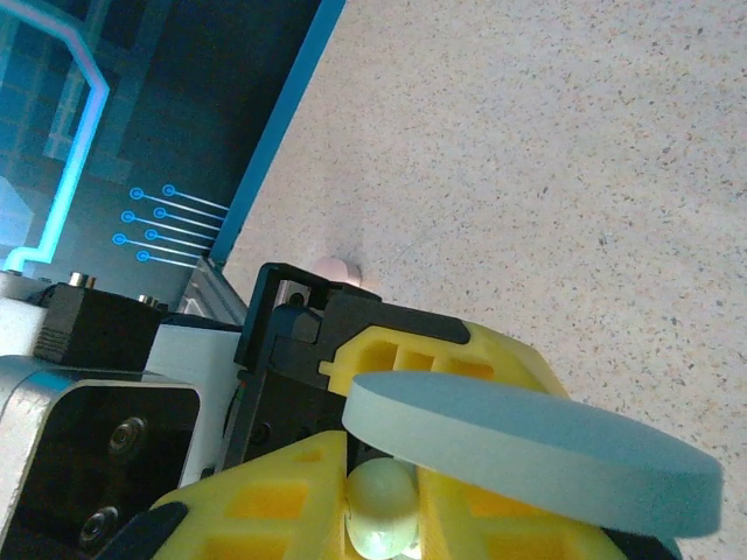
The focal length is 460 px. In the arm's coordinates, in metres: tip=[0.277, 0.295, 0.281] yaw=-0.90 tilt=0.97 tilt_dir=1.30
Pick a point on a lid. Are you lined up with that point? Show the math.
Lid: pixel (525, 449)
Where the gripper would land if lowered straight down: (382, 454)
Error right in the image ≈ 0.038 m
Error up in the image ≈ 0.003 m
Image right, in the arm's axes = (cos(yaw), sin(yaw)) = (cos(-0.90), sin(-0.90)) = (0.622, -0.783)
Image up, in the arm's axes = (-sin(yaw), cos(yaw)) = (0.783, 0.622)
Move = error right * image right + error up * image up = 0.038 * (0.622, -0.783) + 0.003 * (0.783, 0.622) = (0.026, -0.028) m
Goal = tip + move = (0.277, 0.295) + (0.026, -0.028) = (0.303, 0.267) m
Distance to move = sqrt(0.026^2 + (-0.028)^2) = 0.038 m
Lined up (within 0.02 m)? 0.038 >= 0.02, so no
